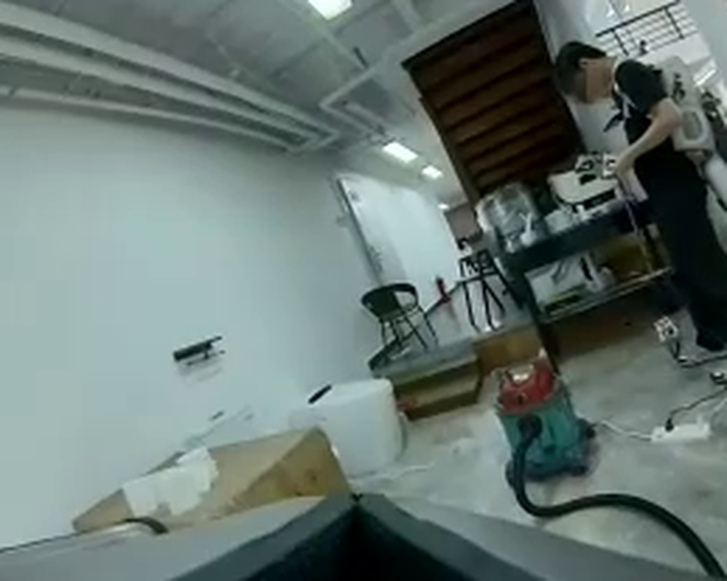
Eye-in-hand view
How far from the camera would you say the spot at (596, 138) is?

~3750 mm.

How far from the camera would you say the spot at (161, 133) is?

~2540 mm.

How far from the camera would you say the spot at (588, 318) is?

~2895 mm.

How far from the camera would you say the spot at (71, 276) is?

~1680 mm.

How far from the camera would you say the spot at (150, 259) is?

~2122 mm.

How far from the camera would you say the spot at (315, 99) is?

~3500 mm.

